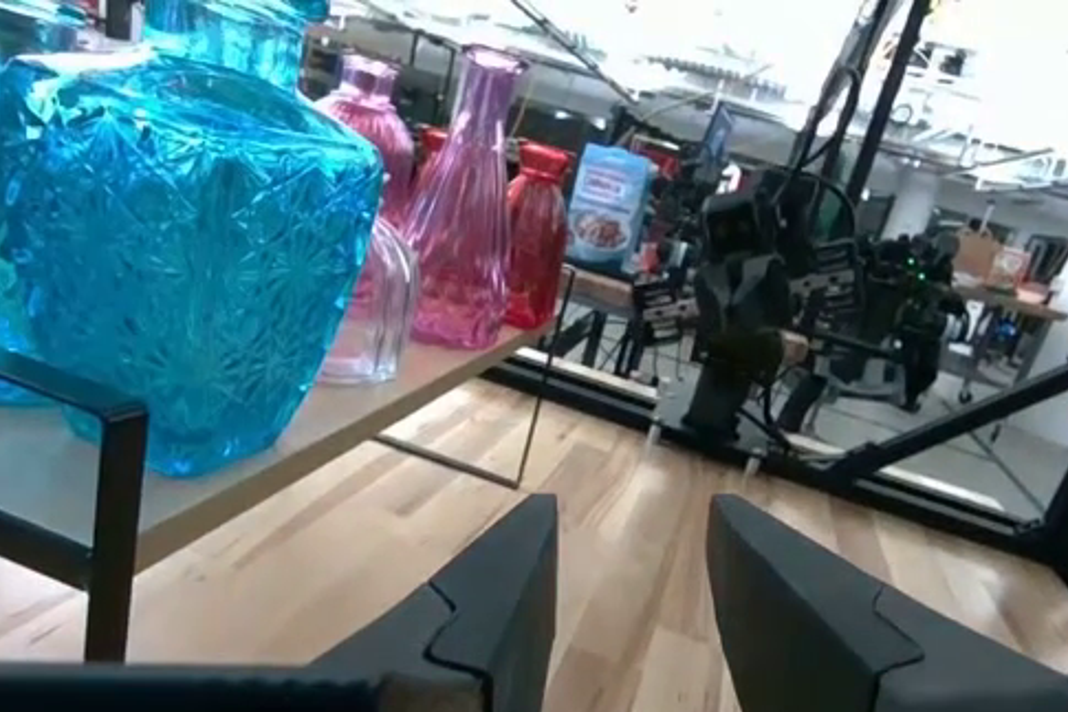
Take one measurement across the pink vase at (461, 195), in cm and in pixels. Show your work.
Actual size ≈ 14.7 cm
Edges: (451, 344), (472, 47)
Size in pixels = √((472 - 451)² + (344 - 47)²) = 298 px
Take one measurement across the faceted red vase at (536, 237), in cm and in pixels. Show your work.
Actual size ≈ 11.0 cm
Edges: (534, 327), (540, 147)
Size in pixels = √((540 - 534)² + (327 - 147)²) = 180 px
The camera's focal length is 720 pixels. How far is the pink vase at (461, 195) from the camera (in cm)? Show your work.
Distance = focal length · actual size / size in pixels = 720 · 14.7 / 298 = 35.5 cm
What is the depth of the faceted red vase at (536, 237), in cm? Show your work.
Distance = focal length · actual size / size in pixels = 720 · 11.0 / 180 = 44.0 cm
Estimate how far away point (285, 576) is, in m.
0.392
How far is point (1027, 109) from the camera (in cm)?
315.2
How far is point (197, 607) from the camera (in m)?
0.350
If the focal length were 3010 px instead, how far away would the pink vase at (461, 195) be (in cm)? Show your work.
Distance = focal length · actual size / size in pixels = 3010 · 14.7 / 298 = 148.5 cm
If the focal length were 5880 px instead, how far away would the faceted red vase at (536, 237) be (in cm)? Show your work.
Distance = focal length · actual size / size in pixels = 5880 · 11.0 / 180 = 359.3 cm
